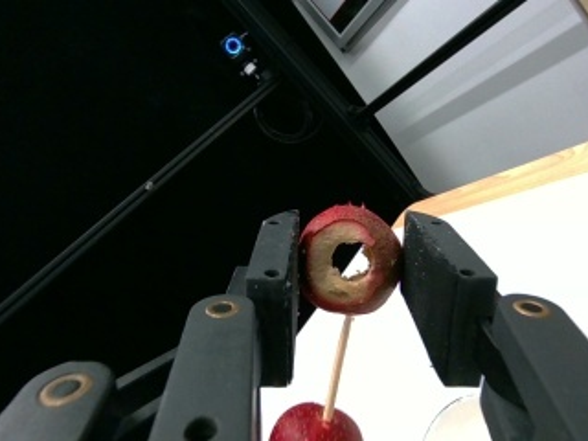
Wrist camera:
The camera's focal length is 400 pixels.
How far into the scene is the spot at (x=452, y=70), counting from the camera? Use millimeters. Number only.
1677
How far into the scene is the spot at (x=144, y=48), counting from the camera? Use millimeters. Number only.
1458
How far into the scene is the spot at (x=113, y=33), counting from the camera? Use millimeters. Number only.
1412
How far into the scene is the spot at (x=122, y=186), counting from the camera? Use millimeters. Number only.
1349
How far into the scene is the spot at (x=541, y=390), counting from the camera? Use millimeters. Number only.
49
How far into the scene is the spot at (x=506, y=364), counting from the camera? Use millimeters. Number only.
60
